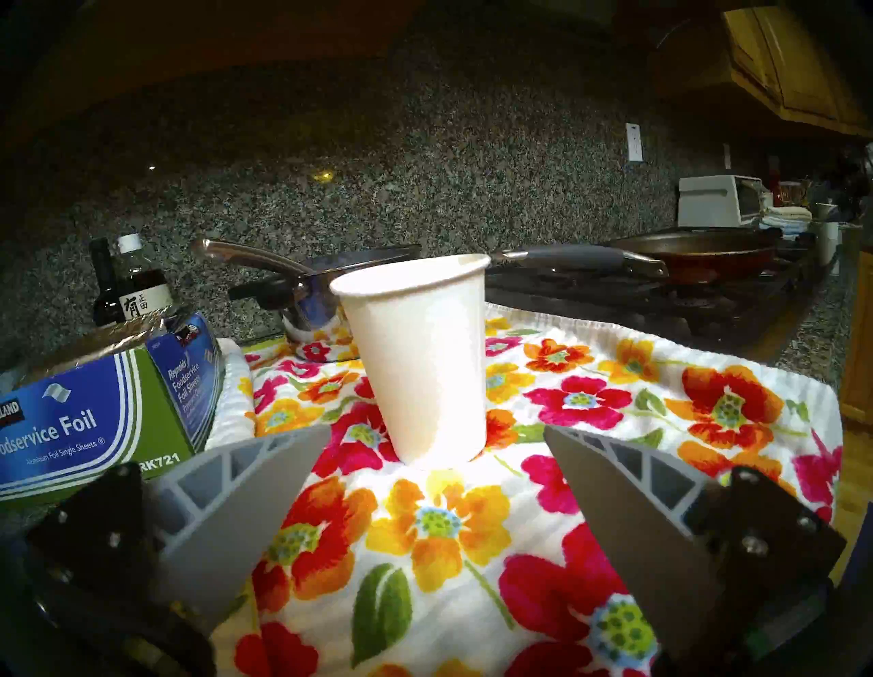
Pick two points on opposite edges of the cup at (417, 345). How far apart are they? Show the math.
Actual size ~ 12.4 cm
Opposite edges: (408, 261), (432, 467)
Size in pixels = sqrt((432 - 408)**2 + (467 - 261)**2) = 207 px
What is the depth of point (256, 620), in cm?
9.9
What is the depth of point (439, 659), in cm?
9.0
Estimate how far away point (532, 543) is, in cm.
12.9
